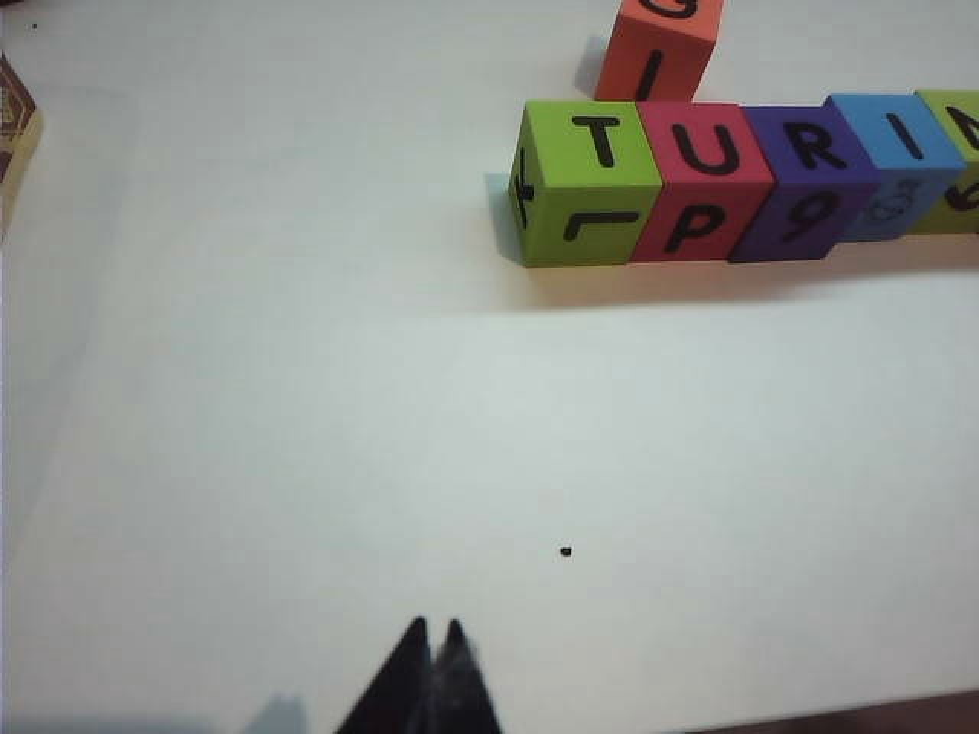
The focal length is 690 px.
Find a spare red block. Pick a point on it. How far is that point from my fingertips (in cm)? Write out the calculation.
Where the fingertips would meet: at (434, 647), depth ≈ 9.5 cm
Spare red block: at (658, 46), depth ≈ 35.2 cm
Ahead = object depth - fingertip depth = 35.2 - 9.5 = 25.7 cm
Right of the fingertips ≈ 8.8 cm
Down from the fingertips ≈ -20.0 cm
Straight-line distance = √(ahead² + right² + down²) = √(25.7² + 8.8² + (-20.0)²) = 33.7 cm
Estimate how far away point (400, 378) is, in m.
0.277
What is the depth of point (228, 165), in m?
0.323
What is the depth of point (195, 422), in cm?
25.5
